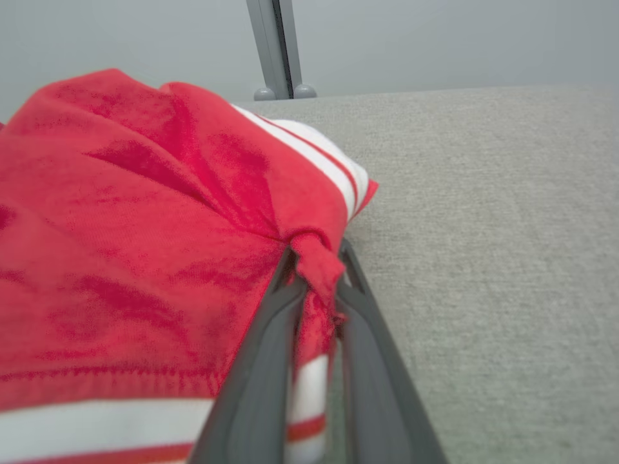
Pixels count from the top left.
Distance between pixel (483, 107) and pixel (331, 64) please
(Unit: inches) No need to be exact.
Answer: Best guess: 13 inches.
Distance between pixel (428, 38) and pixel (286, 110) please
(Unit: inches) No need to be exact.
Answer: Best guess: 13 inches.
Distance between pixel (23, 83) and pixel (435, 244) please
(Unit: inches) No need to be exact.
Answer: Best guess: 30 inches.
